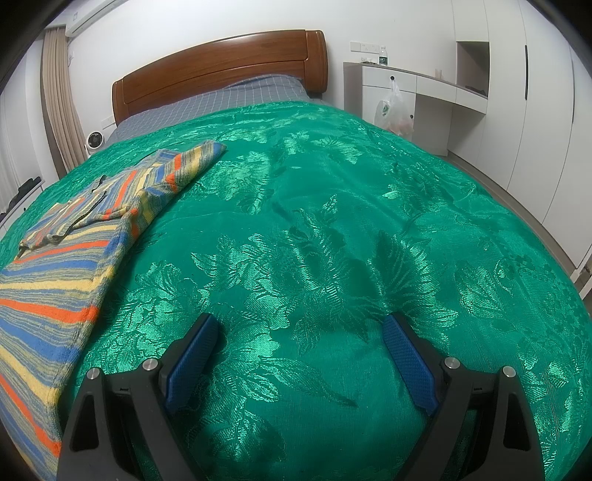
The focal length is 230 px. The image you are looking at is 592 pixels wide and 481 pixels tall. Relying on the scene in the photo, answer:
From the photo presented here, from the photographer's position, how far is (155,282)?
0.119 metres

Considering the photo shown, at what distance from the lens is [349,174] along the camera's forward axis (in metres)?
0.204

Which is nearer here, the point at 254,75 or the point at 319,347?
the point at 319,347

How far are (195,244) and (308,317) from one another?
0.310ft

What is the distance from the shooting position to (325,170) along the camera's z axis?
212mm

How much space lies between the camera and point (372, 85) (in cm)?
117.3

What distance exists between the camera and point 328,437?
2.51 inches

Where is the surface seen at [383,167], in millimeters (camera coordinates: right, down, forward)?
(87, -91, 212)

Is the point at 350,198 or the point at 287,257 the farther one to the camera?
the point at 350,198

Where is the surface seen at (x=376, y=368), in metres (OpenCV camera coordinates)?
(0.033, 0.048, 0.084)

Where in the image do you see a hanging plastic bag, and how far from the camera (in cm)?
(392, 110), 122.7 cm

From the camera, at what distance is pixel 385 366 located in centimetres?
8.5

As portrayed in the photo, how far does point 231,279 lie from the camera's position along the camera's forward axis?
4.80 inches

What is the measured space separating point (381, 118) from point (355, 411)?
63.78 inches

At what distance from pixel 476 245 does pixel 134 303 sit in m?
0.217

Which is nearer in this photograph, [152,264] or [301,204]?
[152,264]

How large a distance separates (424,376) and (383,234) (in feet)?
0.297

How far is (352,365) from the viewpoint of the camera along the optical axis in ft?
0.283
